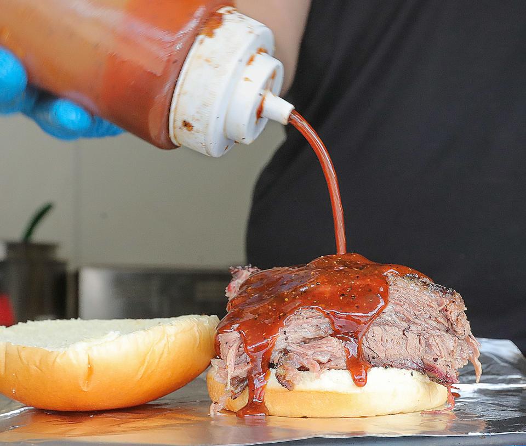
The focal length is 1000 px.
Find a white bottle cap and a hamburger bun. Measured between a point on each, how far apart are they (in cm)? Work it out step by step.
White bottle cap: pixel (228, 87), depth ≈ 42.0 cm
Hamburger bun: pixel (343, 395), depth ≈ 41.6 cm
Offset across the image ≈ 13.8 cm
Depth offset = 42.0 − 41.6 = 0.4 cm
Straight-line distance = √(offset across the image² + depth offset²) = √(13.8² + 0.4²) = 13.8 cm
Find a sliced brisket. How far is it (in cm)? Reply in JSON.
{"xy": [386, 342], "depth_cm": 42.3}
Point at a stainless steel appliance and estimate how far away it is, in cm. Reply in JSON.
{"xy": [150, 292], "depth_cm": 113.8}
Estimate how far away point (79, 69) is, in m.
0.434
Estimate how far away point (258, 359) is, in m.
0.417
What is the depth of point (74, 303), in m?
1.160
